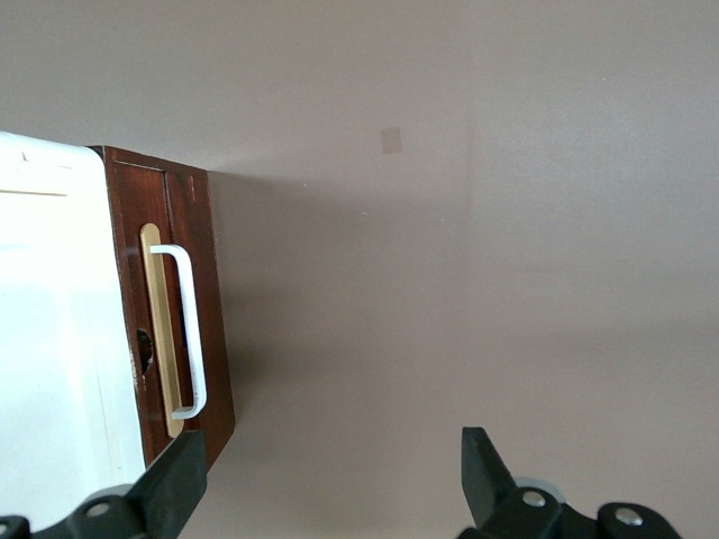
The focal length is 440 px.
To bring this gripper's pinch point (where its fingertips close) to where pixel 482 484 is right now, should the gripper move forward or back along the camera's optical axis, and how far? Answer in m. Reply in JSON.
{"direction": "back", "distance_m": 0.044}

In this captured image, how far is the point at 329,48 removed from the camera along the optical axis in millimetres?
516

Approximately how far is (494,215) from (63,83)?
0.555 m

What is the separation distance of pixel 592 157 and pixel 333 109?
0.320 m

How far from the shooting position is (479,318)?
56.0 centimetres

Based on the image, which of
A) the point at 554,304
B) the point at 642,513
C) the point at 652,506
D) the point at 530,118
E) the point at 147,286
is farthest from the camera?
the point at 652,506

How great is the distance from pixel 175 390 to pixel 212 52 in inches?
15.47

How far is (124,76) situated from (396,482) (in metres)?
0.631

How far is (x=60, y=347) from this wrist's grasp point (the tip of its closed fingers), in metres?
0.227

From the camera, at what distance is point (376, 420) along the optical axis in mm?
587

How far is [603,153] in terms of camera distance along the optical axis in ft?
1.717

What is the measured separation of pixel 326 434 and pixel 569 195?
44.0 cm

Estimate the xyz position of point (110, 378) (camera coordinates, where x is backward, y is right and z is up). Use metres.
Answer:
(-0.337, -0.196, -0.080)

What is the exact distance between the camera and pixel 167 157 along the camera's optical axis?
54.1 cm

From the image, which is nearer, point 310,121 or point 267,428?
point 310,121

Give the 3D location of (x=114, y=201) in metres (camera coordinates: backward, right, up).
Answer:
(-0.352, -0.202, 0.060)

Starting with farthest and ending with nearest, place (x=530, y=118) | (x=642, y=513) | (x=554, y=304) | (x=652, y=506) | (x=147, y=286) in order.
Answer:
1. (x=652, y=506)
2. (x=554, y=304)
3. (x=530, y=118)
4. (x=147, y=286)
5. (x=642, y=513)

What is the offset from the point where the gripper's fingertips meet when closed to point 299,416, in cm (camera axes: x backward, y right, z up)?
(-42.6, -7.4, -13.8)

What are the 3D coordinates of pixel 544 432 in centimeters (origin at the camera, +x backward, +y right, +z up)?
(-58.1, 24.3, -21.1)

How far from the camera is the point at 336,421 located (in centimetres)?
58.9

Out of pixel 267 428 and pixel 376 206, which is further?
pixel 267 428

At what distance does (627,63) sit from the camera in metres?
0.507

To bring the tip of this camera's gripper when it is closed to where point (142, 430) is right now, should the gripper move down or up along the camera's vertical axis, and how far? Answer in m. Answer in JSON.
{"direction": "down", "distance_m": 0.081}

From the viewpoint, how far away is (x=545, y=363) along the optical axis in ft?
1.859

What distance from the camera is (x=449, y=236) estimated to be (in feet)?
1.789

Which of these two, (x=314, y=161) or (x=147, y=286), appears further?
(x=314, y=161)

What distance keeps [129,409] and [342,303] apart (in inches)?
10.77
